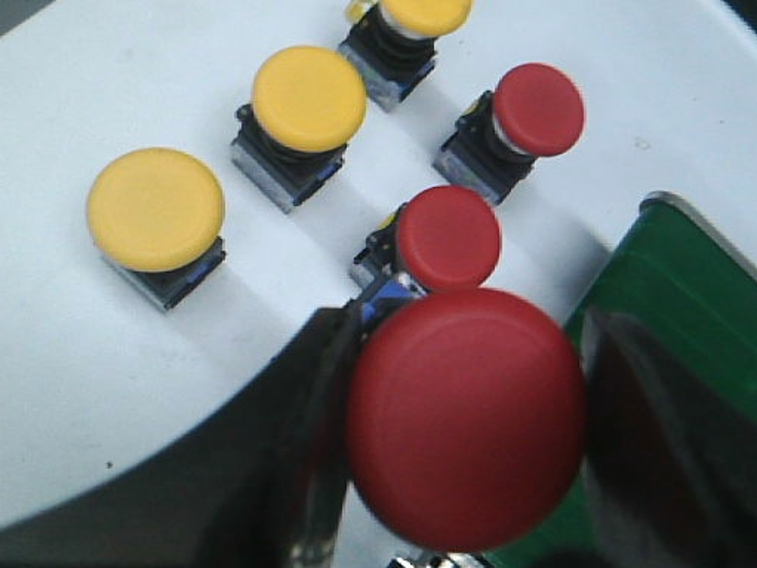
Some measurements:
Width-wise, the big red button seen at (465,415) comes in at 35 millimeters.
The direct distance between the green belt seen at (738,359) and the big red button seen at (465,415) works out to 207 millimeters.
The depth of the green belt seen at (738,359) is 282 millimeters.
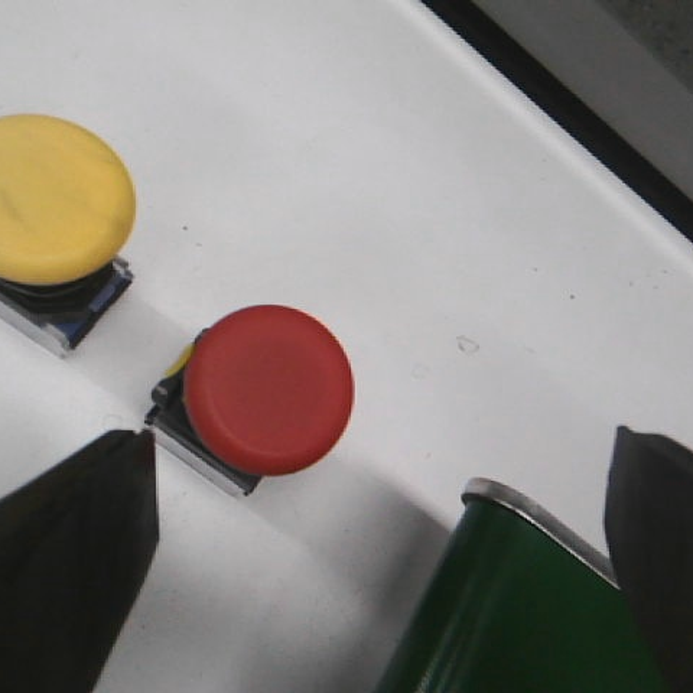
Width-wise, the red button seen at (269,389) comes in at 39 millimeters.
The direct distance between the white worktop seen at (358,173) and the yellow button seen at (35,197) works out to 141 millimeters.
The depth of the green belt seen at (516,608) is 174 millimeters.
